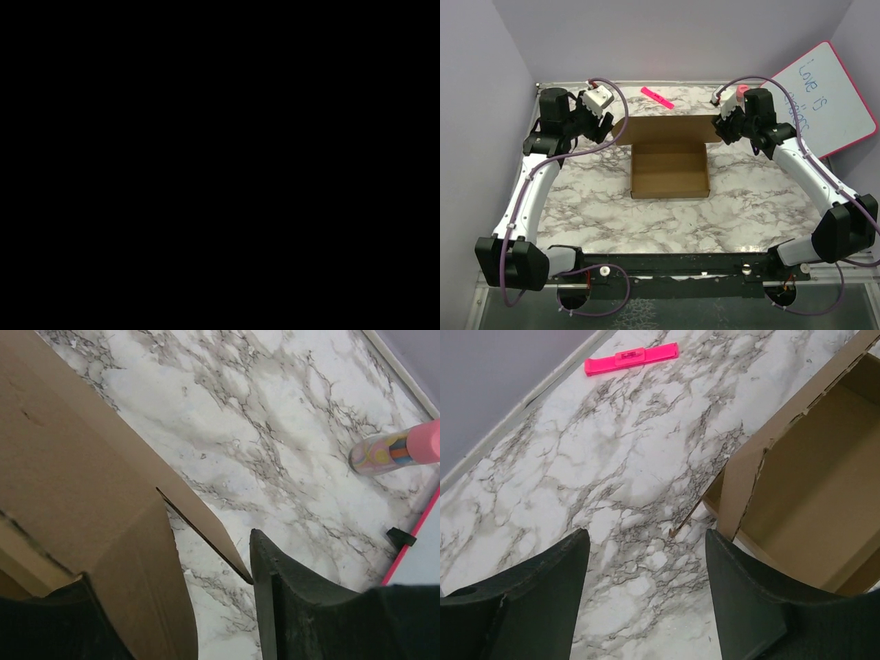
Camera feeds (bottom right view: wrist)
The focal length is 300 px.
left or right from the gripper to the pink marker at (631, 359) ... Left.
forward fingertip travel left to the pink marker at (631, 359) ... 40 cm.
